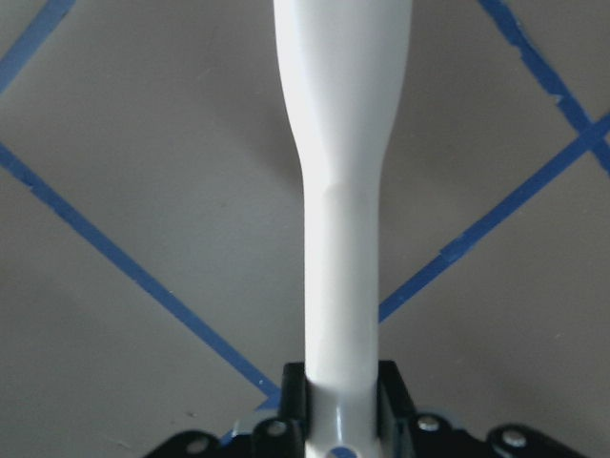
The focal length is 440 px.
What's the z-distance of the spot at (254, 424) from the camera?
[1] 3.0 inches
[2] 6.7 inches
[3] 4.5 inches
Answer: 3
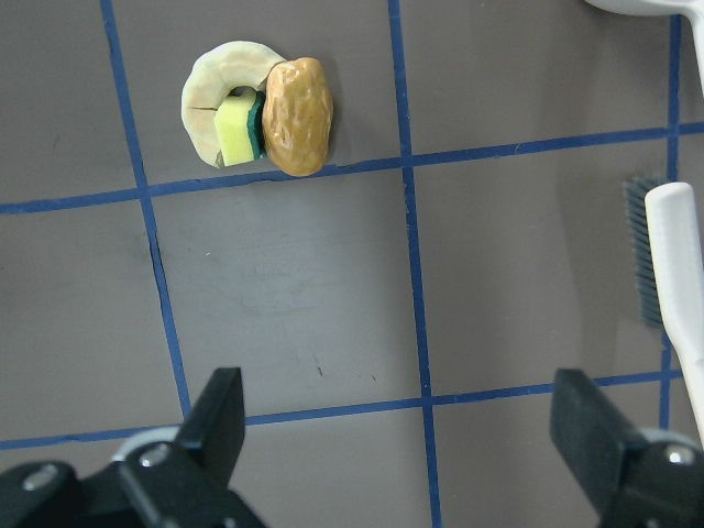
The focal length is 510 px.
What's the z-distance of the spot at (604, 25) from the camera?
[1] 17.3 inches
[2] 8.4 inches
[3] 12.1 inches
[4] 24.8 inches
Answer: 1
